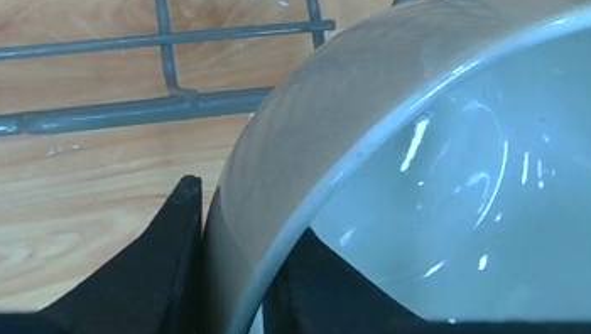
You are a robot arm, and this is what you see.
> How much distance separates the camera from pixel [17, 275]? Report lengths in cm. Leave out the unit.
29.2
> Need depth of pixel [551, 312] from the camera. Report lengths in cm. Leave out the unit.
16.8
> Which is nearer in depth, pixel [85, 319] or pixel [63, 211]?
pixel [85, 319]
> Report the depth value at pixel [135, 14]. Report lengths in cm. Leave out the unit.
29.3
